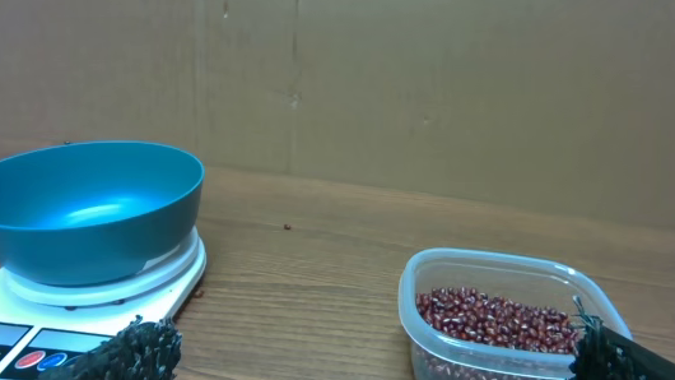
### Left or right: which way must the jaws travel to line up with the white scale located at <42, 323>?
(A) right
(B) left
B

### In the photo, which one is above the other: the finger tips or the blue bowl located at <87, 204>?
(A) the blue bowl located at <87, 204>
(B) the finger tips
A

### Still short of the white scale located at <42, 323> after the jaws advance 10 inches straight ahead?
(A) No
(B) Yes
A

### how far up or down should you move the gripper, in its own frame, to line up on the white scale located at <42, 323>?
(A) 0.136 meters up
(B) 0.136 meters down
B

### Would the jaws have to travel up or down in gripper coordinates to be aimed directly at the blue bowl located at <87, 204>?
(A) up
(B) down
B

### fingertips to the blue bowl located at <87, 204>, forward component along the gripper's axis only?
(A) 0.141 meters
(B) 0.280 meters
B

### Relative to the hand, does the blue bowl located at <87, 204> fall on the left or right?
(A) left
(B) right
A

